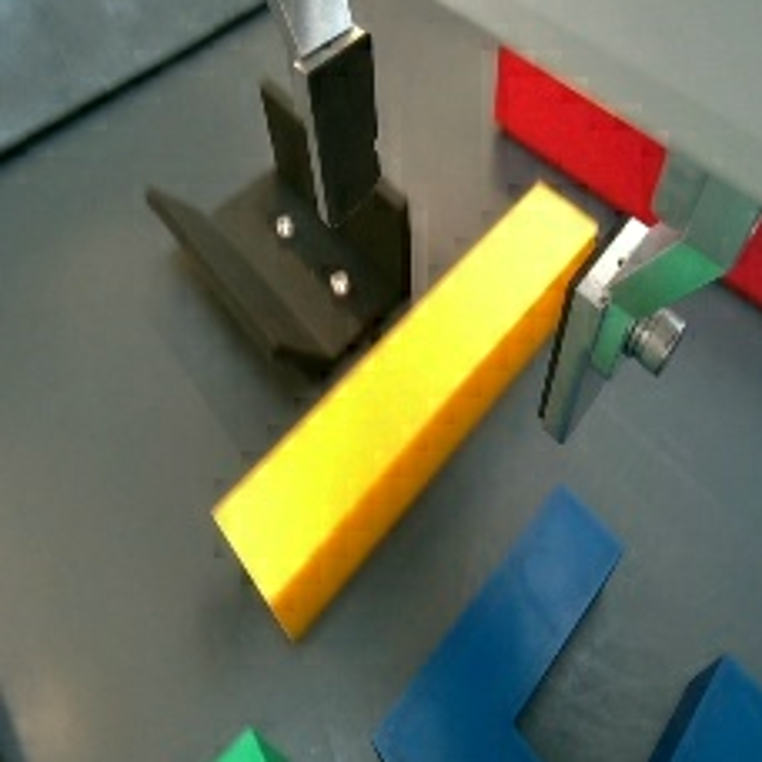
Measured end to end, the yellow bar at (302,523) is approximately 19.9 cm.
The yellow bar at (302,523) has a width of 5.2 cm.
